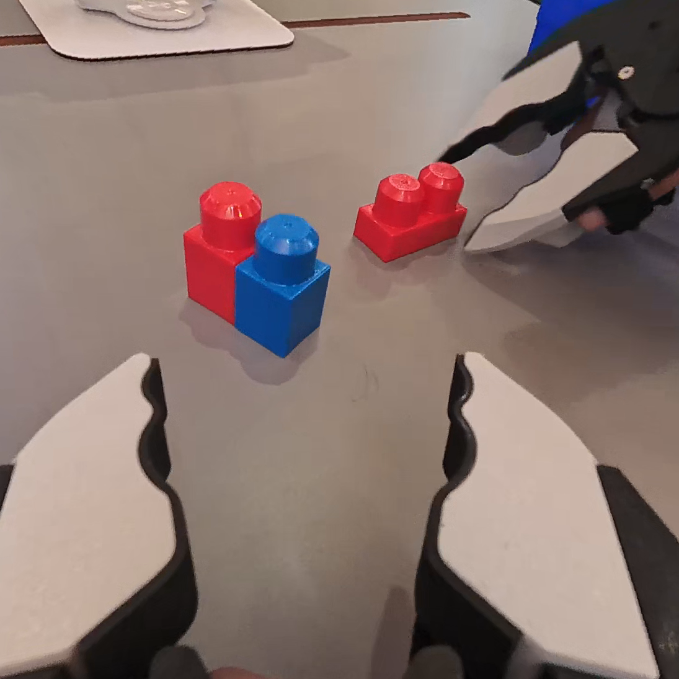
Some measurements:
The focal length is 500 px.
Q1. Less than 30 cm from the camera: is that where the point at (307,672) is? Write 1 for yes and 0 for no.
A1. 1

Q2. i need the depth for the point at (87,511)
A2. 7.4 cm

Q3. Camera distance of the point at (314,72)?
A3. 48.3 cm

